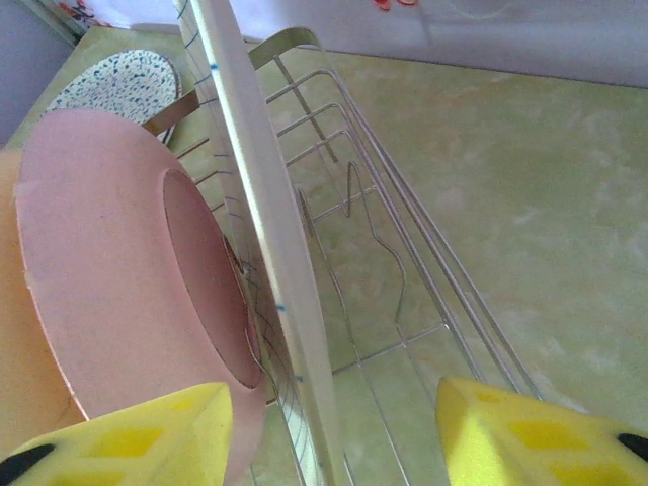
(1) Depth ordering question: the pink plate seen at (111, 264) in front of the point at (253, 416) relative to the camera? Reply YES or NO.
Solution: YES
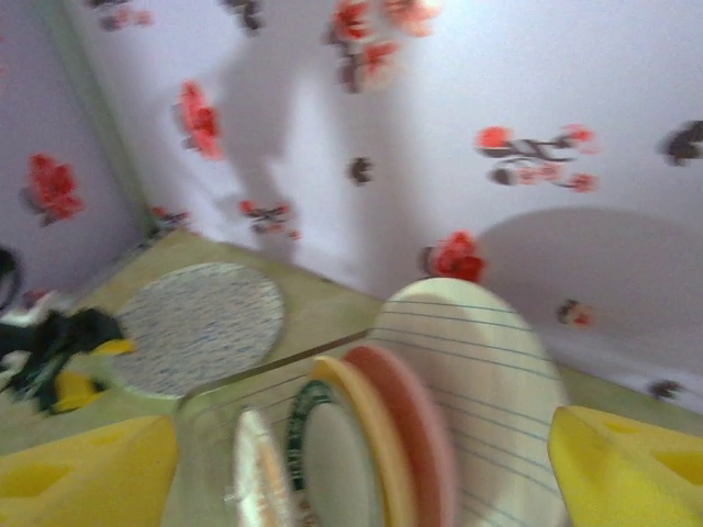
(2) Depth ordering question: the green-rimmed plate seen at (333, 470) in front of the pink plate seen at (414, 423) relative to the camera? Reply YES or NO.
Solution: NO
